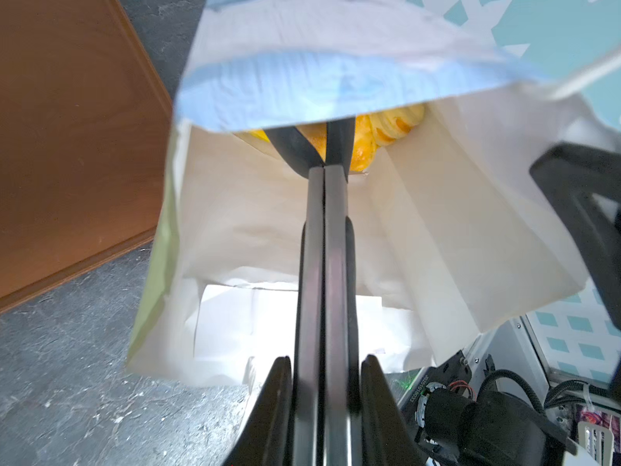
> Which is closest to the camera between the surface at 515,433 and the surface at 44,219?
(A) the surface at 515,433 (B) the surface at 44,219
B
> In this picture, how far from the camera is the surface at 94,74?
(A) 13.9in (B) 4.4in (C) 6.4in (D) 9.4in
D
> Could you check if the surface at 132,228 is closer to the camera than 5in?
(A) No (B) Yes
A
